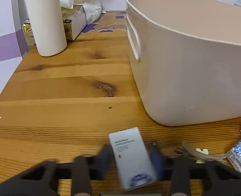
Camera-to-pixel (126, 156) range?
Somewhere near 14.5 cm.
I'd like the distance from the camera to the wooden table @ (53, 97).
I'd estimate 22.5 cm.
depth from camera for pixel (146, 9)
Estimated at 25.0 cm.
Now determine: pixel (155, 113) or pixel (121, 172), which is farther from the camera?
It would be pixel (155, 113).
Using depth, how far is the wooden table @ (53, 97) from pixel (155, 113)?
Around 14.5 cm.
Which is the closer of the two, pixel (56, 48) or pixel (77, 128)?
It looks like pixel (77, 128) is nearer.
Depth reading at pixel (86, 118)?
That's 19.7 cm.
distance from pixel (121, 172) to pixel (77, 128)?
Just about 7.8 cm.
